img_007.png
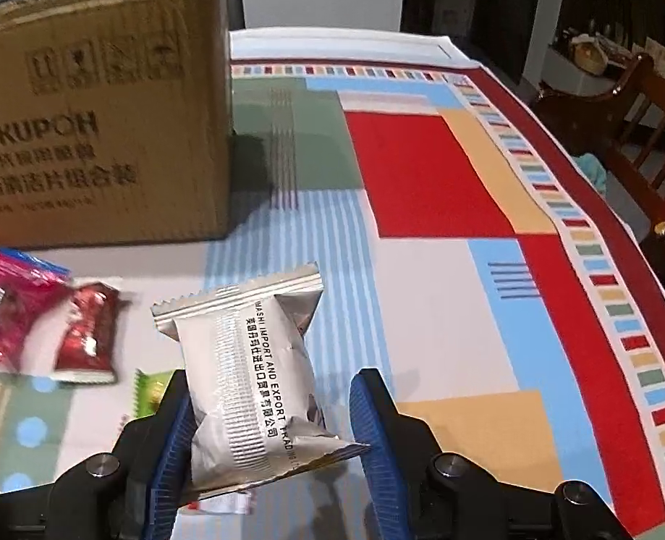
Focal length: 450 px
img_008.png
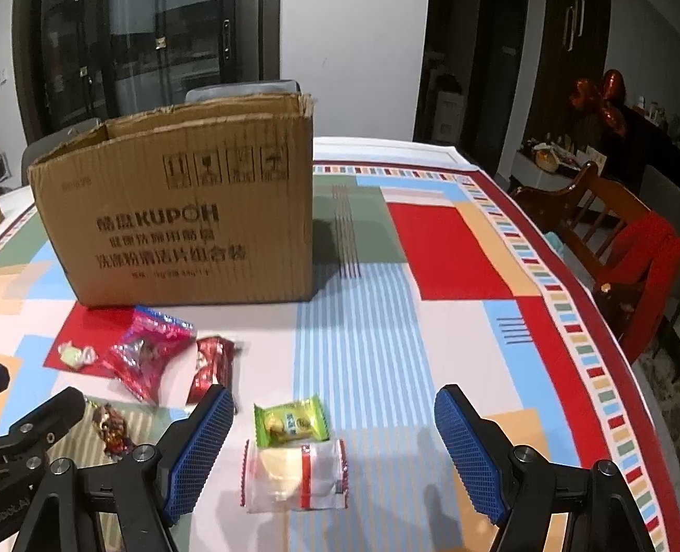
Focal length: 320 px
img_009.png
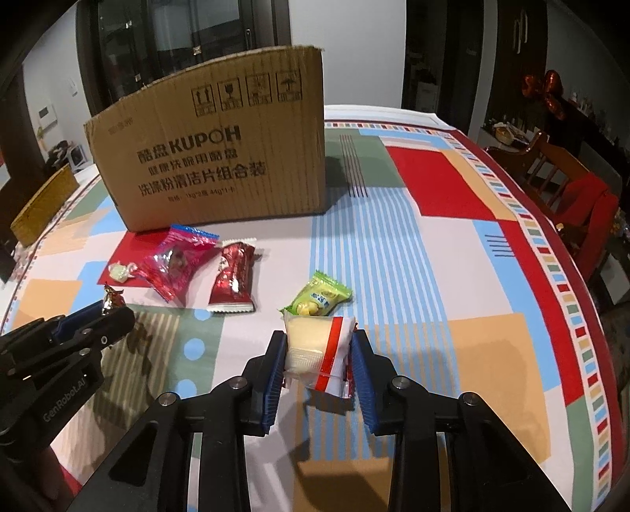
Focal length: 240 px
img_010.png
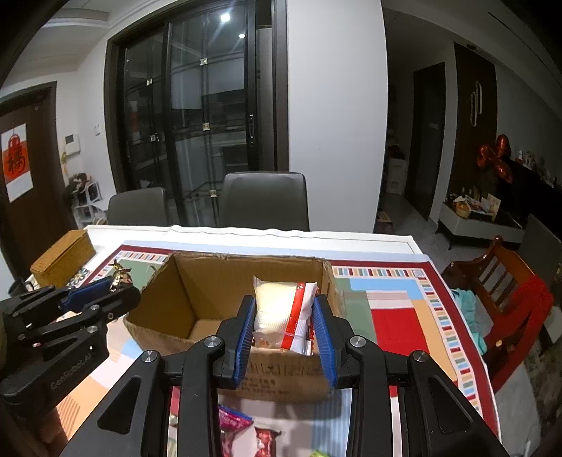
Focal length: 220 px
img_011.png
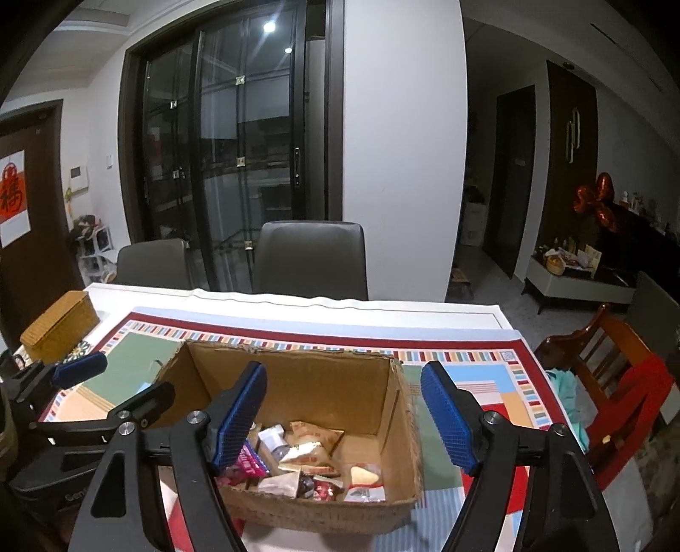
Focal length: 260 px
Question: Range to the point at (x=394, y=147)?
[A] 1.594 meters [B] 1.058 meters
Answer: [B]

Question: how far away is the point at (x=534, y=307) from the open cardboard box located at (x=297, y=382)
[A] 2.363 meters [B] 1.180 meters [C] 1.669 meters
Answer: [A]

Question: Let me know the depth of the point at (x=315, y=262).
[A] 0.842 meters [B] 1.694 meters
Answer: [A]

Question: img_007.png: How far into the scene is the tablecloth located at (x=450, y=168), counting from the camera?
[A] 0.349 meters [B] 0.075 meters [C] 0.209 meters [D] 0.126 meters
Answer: [A]

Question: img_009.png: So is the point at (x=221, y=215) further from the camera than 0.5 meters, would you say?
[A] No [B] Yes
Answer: [A]

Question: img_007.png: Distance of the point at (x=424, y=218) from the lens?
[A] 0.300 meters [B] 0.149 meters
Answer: [A]

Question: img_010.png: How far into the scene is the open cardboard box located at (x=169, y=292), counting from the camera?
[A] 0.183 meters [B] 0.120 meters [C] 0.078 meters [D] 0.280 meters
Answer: [D]

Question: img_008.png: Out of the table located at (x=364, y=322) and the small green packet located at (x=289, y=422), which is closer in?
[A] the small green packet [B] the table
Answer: [A]

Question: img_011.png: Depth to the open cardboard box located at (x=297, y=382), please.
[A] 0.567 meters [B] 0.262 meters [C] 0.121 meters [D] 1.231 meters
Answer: [B]

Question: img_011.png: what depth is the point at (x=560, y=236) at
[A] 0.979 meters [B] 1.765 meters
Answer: [B]

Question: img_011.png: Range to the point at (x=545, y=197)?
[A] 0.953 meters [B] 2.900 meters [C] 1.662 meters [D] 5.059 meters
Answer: [C]

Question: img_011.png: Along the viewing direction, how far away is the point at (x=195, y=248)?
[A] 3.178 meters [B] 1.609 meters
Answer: [B]

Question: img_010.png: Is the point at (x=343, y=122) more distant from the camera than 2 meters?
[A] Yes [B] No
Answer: [B]

